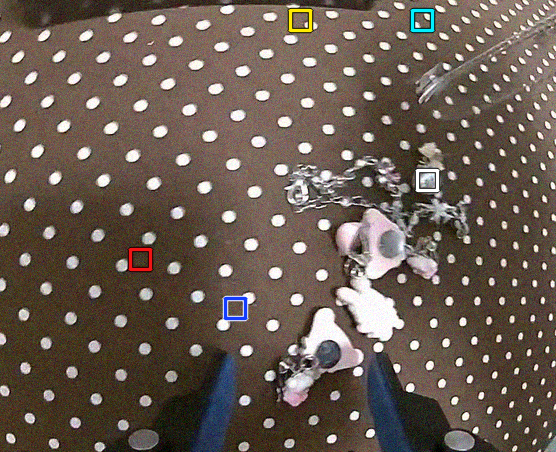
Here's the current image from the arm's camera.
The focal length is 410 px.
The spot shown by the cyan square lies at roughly 0.164 m from the camera.
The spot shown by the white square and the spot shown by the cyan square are 0.080 m apart.
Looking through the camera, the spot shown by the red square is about 0.121 m away.
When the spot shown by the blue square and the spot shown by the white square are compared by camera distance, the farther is the spot shown by the white square.
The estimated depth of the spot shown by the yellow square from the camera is 0.144 m.
